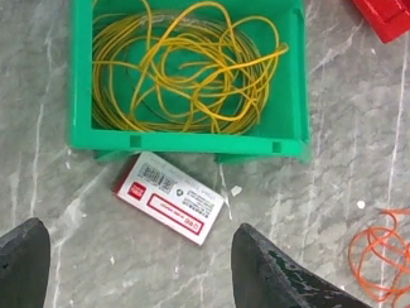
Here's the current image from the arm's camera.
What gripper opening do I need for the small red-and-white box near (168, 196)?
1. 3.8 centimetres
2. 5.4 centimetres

1

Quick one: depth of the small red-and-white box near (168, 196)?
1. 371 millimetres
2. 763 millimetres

1

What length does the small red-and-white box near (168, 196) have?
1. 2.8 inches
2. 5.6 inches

1

